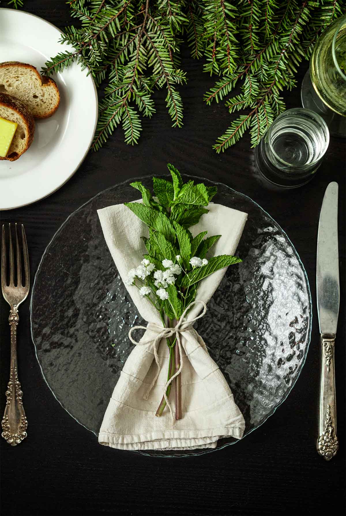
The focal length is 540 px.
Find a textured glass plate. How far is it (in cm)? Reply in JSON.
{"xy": [227, 326], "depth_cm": 47.8}
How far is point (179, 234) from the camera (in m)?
0.437
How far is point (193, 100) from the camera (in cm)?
51.2
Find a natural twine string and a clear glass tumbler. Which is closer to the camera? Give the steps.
Natural twine string: pixel (167, 335), depth ≈ 45.5 cm
Clear glass tumbler: pixel (292, 147), depth ≈ 50.7 cm
Compare the depths: 45.5 < 50.7
Answer: natural twine string
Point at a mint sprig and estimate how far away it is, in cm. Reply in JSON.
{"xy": [174, 248], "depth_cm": 44.4}
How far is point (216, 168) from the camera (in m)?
0.511
